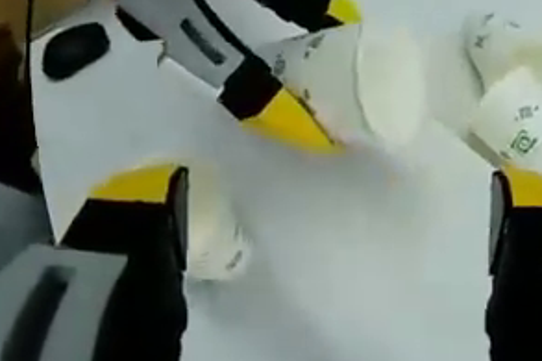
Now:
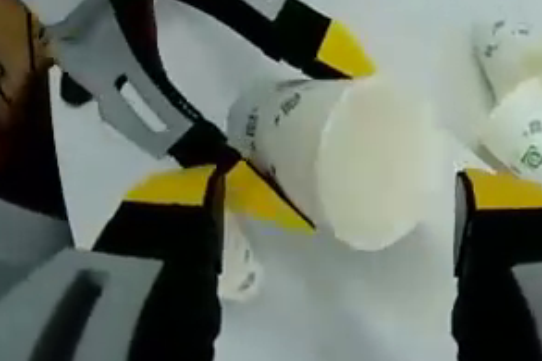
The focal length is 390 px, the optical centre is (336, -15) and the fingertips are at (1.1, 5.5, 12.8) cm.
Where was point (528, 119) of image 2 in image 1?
[518, 105]
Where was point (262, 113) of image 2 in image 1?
[287, 55]
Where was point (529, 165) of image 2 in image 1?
[519, 150]
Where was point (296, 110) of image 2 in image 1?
[322, 47]
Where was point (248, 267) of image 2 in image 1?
[236, 245]
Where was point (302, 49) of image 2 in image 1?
[309, 10]
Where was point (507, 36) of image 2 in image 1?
[498, 27]
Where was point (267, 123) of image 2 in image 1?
[295, 61]
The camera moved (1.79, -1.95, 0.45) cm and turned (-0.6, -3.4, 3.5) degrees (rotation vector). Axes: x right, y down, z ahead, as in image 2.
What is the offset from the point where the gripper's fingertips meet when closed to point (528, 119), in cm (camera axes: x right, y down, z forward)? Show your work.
Same point in image 1: (518, 105)
Lens distortion: too large to triangulate
Depth ≈ 24.6 cm
Right of the camera ≈ 13.8 cm
Down from the camera ≈ 9.7 cm
Offset = (right, down, depth) - fingertips = (13.8, 9.7, 24.6) - (1.1, 5.5, 12.8) = (12.7, 4.2, 11.8) cm
Between the fingers? no
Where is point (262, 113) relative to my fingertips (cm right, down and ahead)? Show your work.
Same point in image 1: (287, 55)
Lens distortion: too large to triangulate
Depth ≈ 16.3 cm
Right of the camera ≈ -3.3 cm
Down from the camera ≈ 5.6 cm
Offset = (right, down, depth) - fingertips = (-3.3, 5.6, 16.3) - (1.1, 5.5, 12.8) = (-4.4, 0.1, 3.5) cm
Between the fingers? no
